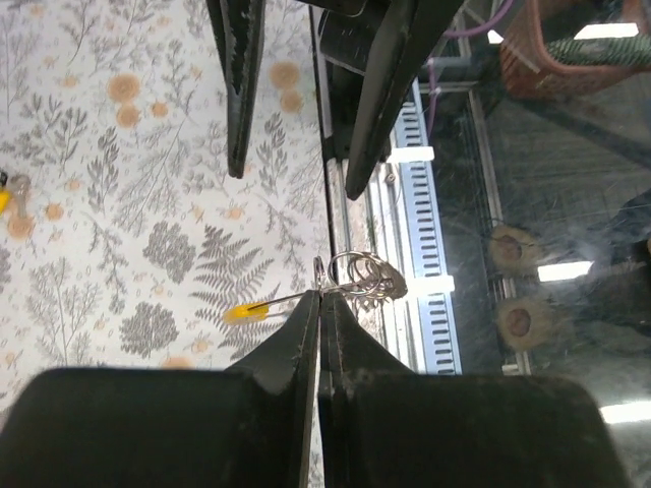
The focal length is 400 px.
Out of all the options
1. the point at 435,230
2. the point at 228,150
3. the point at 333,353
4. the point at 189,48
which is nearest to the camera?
the point at 333,353

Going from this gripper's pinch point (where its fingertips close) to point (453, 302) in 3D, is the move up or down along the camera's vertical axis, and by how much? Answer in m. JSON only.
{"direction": "down", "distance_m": 0.043}

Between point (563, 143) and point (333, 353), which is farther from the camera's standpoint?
point (563, 143)

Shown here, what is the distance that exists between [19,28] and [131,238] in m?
0.322

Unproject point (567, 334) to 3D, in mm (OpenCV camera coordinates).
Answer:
(281, 100, 461)

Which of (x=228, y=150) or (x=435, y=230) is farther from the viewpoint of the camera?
(x=435, y=230)

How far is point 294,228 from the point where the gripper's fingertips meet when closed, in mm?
323

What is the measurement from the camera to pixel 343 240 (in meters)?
0.468

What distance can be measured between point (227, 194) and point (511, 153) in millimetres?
364

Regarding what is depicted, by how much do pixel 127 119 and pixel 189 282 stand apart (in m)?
0.221

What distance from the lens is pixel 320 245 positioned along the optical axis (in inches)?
18.30

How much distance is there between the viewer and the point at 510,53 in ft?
1.779

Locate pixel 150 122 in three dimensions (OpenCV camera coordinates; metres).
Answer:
(-0.220, -0.157, 0.485)

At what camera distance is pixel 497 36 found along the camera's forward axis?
0.547 m

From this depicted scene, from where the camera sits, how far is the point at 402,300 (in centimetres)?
45.6

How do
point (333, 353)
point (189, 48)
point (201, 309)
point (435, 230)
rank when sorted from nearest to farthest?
point (333, 353) < point (201, 309) < point (435, 230) < point (189, 48)

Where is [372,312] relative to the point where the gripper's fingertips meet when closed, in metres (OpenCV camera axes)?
(0.055, 0.053, 0.302)

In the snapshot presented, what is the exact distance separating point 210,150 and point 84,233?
0.172 metres

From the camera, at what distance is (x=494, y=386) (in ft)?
0.108

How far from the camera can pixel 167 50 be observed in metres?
0.508

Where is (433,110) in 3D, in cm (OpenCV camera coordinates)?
(13.8, -18.2, 51.3)

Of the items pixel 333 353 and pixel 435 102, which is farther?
pixel 435 102

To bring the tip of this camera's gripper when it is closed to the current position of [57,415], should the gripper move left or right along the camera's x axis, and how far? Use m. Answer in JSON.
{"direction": "left", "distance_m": 0.018}

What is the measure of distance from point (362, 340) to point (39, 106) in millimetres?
567

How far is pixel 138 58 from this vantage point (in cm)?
50.3

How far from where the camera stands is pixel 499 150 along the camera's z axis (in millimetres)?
508

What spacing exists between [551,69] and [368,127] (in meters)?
0.556
